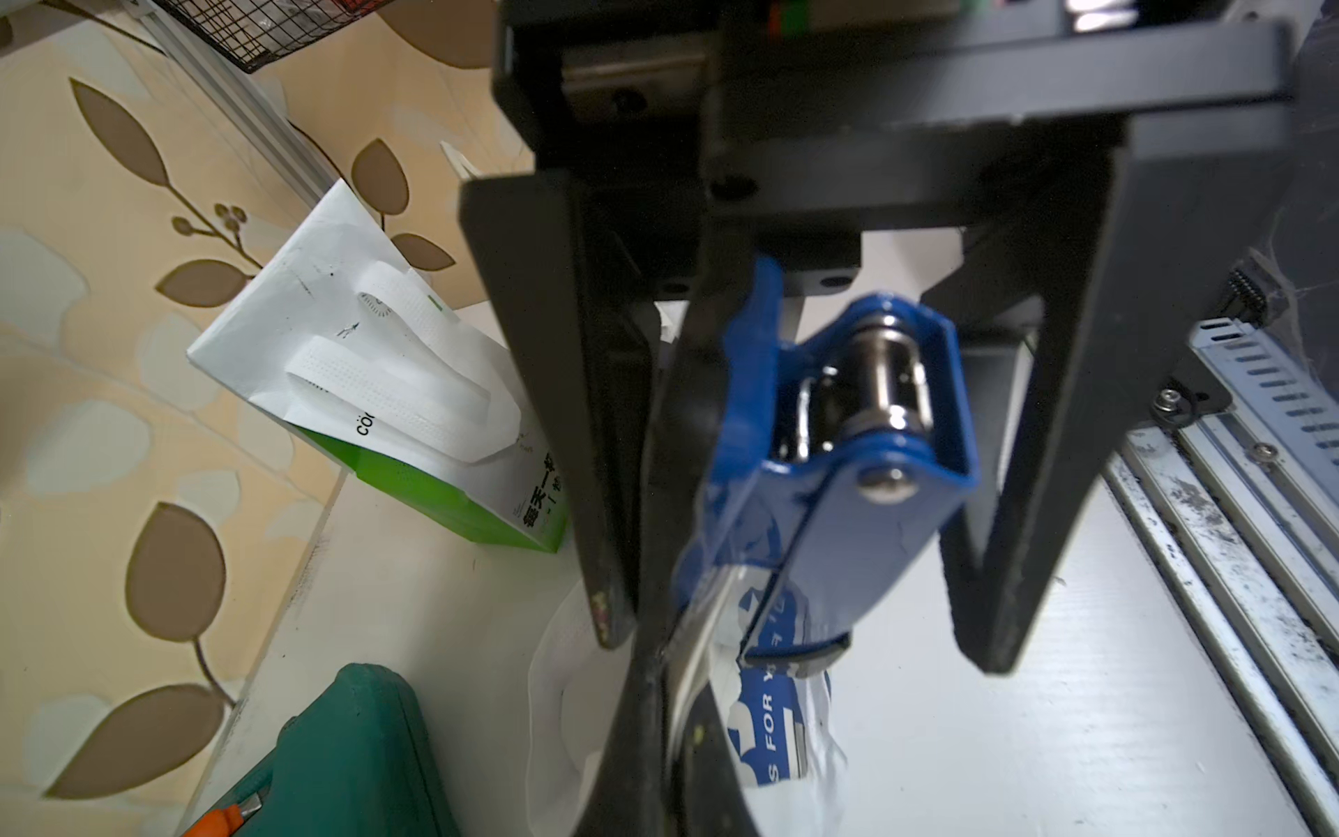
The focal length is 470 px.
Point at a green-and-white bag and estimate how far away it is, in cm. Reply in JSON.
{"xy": [337, 344], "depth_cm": 26.6}
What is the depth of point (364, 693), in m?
0.324
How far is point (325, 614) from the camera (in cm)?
44.6
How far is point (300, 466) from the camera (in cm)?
53.6
